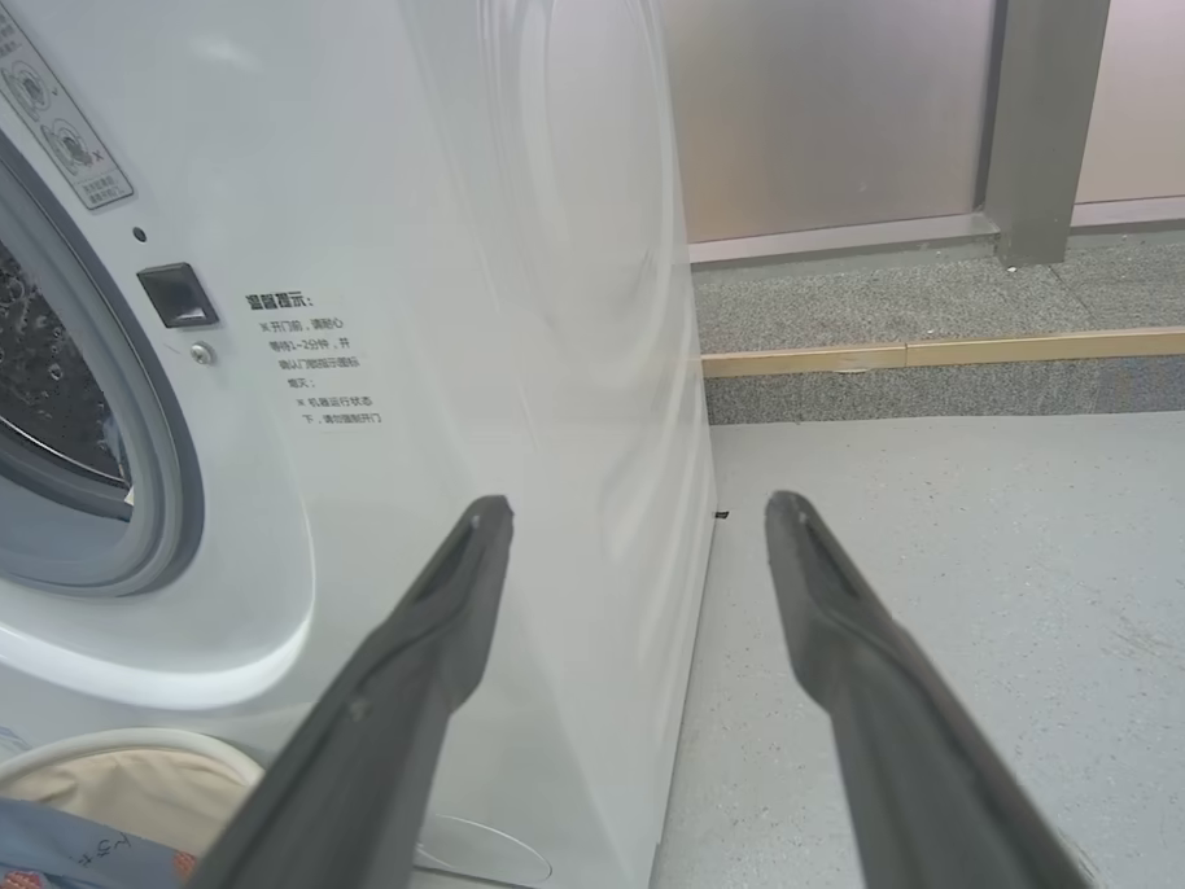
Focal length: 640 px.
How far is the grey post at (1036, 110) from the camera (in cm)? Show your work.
True span ≈ 14.3 cm
Edges: (984, 105), (1089, 115)
Apparent span = √((1089 - 984)² + (115 - 105)²) = 105 px
Distance = focal length × true span / apparent span = 640 × 14.3 / 105 = 87.2 cm
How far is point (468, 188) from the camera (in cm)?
21.7
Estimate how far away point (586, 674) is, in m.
0.33
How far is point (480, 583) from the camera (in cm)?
8.8
